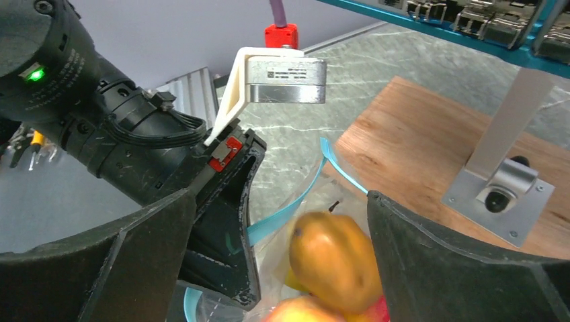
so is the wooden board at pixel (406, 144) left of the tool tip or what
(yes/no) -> No.
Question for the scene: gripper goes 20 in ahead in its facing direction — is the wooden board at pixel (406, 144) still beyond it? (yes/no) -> No.
